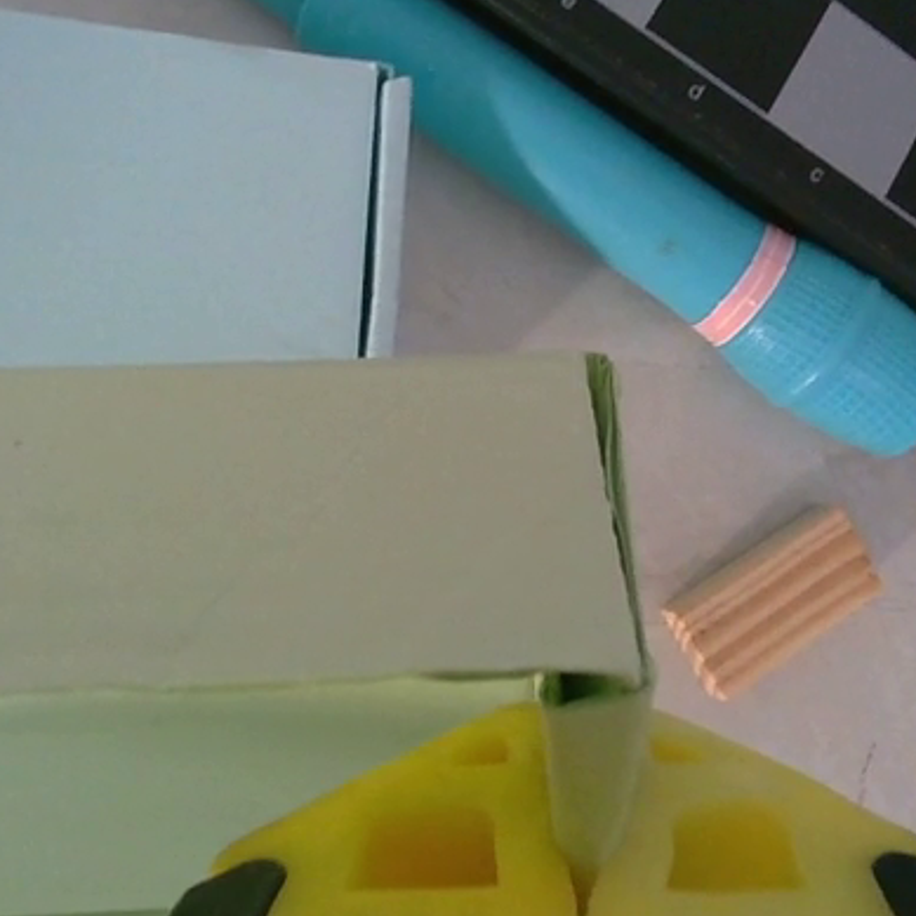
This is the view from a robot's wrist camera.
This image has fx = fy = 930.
[INFO] the ribbed wooden block distance to camera: 10 in
